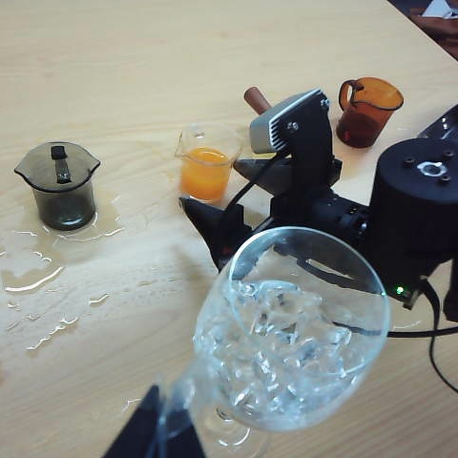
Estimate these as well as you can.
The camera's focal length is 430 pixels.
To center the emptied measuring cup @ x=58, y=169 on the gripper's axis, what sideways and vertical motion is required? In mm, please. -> left by 128, down by 64
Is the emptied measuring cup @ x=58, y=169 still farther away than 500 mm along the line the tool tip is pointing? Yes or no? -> no
